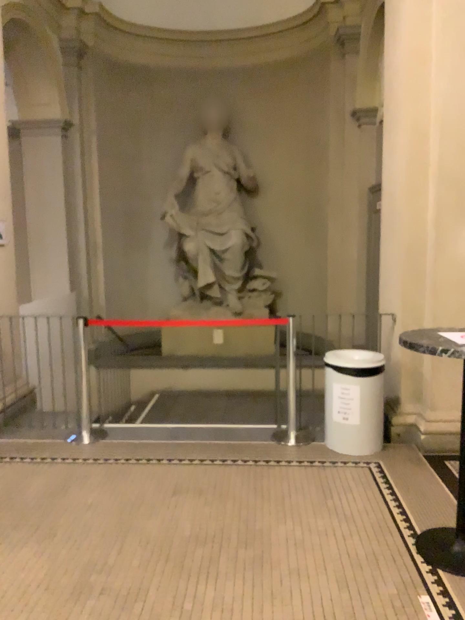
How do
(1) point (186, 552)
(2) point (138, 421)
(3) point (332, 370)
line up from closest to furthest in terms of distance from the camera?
(1) point (186, 552) < (3) point (332, 370) < (2) point (138, 421)

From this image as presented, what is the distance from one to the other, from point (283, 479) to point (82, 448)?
1.60 m

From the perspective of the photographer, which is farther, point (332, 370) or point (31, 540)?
point (332, 370)

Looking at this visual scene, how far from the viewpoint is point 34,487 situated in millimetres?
3414

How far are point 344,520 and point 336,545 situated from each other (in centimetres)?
25

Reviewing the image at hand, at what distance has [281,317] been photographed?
169 inches

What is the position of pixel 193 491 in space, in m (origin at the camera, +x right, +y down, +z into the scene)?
(-0.24, 1.20, 3.33)

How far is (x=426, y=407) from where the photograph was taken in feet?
13.2

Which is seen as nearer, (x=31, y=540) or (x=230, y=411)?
(x=31, y=540)

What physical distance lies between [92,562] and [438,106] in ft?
12.0

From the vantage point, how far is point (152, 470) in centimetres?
367

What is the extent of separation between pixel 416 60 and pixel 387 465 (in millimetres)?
2968

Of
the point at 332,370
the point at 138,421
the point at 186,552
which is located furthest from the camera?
the point at 138,421

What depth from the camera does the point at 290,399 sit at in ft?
13.6

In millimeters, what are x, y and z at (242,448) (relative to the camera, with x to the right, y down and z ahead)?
(82, 1110, 3990)

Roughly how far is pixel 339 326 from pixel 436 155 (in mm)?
1539

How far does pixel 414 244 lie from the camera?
4039 mm

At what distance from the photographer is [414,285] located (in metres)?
4.08

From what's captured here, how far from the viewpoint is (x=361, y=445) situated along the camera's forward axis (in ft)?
12.7

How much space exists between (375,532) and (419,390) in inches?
61.1

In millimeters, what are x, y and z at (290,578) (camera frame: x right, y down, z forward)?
(279, 1300, 2457)

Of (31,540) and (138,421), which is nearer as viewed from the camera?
(31,540)

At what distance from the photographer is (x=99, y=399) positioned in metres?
4.89
